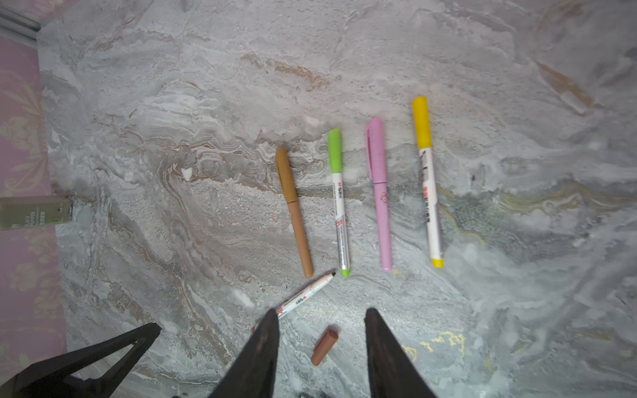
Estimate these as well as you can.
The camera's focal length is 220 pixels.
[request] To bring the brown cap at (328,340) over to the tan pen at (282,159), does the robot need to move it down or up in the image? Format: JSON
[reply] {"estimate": "up"}
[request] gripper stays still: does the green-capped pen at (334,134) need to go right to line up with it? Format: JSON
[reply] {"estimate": false}
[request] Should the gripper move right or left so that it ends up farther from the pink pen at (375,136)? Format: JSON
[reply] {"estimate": "left"}
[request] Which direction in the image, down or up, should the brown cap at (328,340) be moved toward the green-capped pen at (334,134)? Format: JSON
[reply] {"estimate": "up"}
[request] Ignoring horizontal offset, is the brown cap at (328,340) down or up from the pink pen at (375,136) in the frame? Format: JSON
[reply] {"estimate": "down"}
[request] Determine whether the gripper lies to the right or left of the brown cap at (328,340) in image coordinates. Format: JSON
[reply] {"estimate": "left"}
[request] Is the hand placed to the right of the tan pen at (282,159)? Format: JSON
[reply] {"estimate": true}
